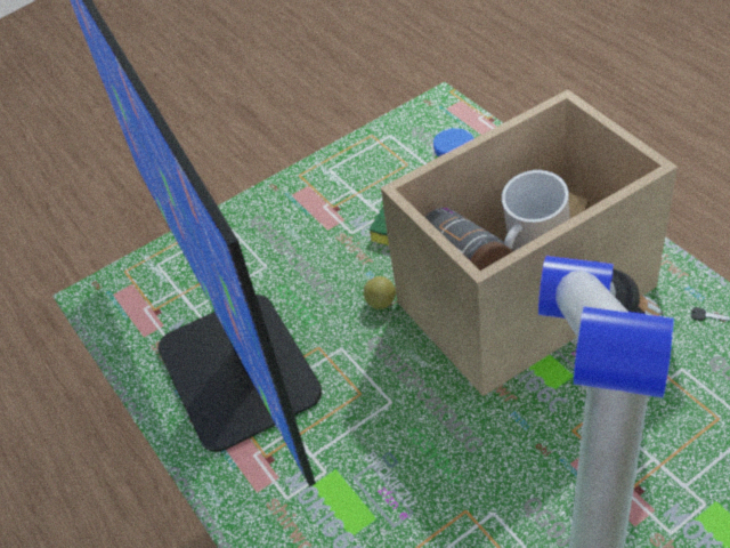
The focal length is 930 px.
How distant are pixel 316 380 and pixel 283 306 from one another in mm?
152

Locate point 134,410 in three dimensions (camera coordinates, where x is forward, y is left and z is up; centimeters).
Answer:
(124.3, 30.6, -18.1)

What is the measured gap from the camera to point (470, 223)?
1.155m

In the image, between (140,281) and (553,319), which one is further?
(140,281)

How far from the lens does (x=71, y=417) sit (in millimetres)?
2058

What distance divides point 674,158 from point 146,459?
4.885ft

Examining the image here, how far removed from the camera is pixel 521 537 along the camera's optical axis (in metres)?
1.056

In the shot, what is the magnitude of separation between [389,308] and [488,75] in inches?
61.38

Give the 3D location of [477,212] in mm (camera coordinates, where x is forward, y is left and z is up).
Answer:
(1268, -154, 83)

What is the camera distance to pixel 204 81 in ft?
9.333

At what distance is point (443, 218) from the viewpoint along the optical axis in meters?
1.171

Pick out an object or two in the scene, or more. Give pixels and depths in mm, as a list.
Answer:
- ball (379, 292): 1276 mm
- mug (534, 203): 1219 mm
- monitor (220, 273): 854 mm

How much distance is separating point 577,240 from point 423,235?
18.1cm

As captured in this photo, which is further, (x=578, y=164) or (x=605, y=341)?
(x=578, y=164)

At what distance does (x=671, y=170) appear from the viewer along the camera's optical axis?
3.643 ft

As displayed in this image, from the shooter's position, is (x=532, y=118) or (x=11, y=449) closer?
(x=532, y=118)

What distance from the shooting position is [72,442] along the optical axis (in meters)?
2.013

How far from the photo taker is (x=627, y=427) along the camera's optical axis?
71.9 centimetres
